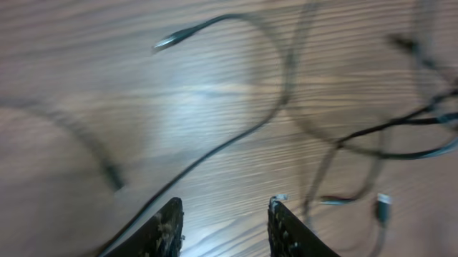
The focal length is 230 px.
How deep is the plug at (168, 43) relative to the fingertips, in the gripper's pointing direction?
20 cm

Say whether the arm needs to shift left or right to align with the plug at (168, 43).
left

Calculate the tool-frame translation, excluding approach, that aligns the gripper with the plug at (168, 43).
7 cm to the left, then 5 cm up

